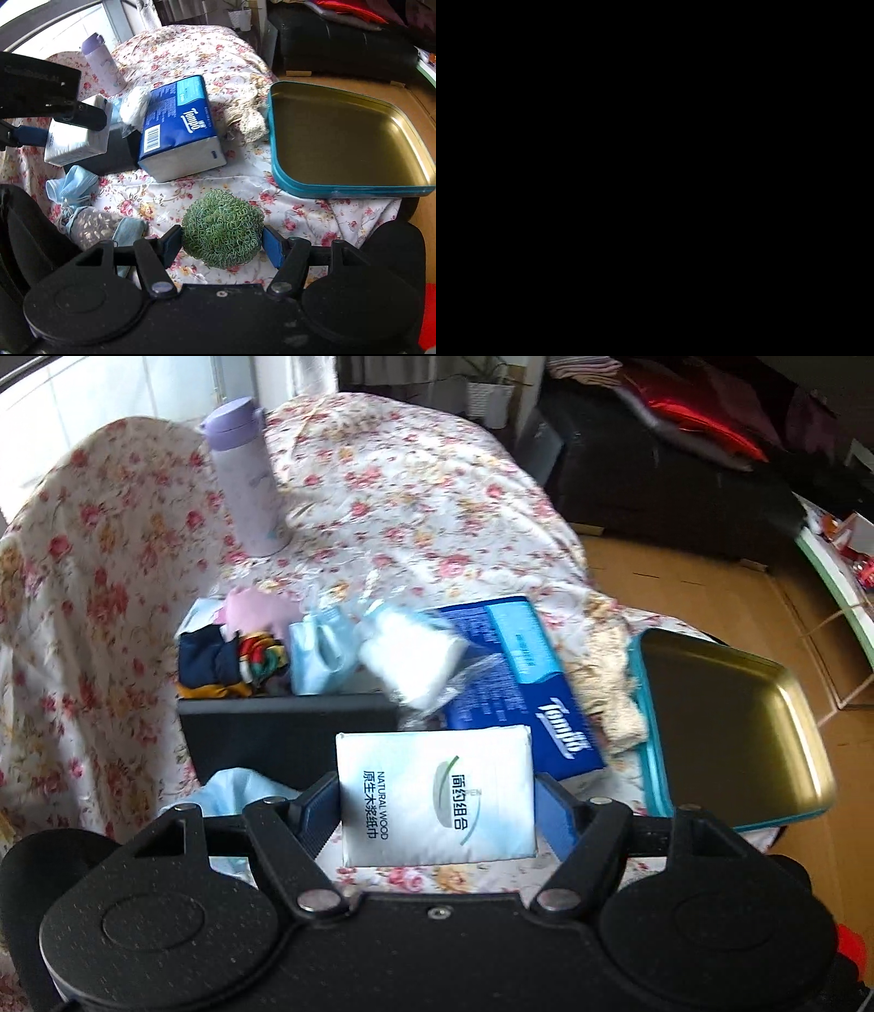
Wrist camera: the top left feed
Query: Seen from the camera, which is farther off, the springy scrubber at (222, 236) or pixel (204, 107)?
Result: pixel (204, 107)
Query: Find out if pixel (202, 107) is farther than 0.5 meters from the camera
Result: no
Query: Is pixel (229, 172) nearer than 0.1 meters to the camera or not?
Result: no
